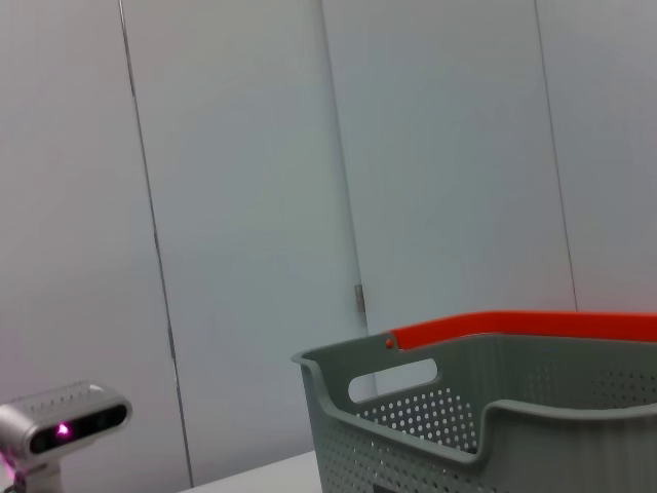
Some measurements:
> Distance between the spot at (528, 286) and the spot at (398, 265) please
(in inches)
9.1
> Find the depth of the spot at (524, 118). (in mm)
666
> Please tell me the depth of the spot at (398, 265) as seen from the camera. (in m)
0.887
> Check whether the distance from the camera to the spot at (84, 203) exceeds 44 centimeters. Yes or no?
Yes
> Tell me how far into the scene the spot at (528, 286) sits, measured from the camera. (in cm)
69.3
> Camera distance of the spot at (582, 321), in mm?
587
